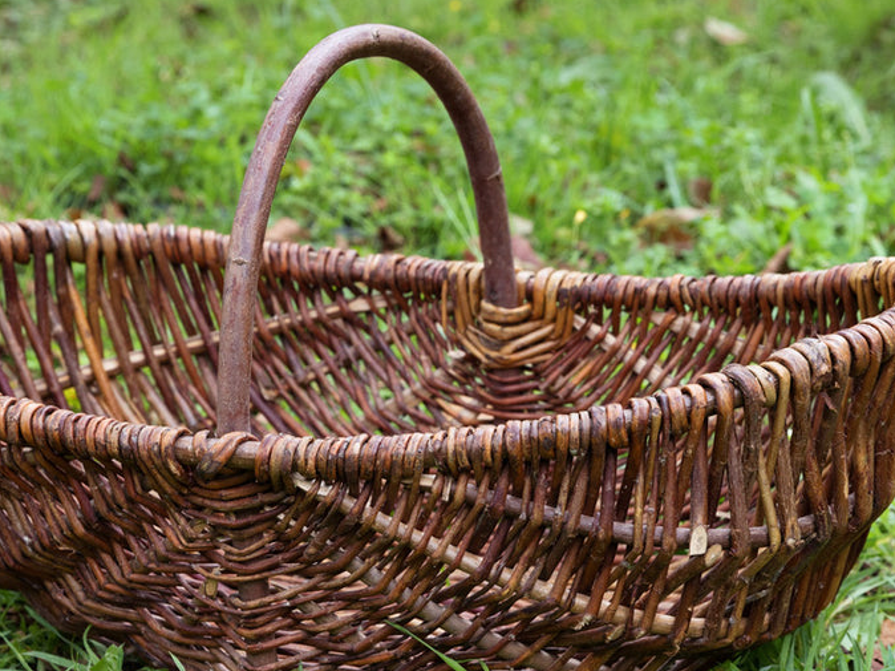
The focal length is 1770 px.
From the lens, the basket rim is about 71.7 cm away.
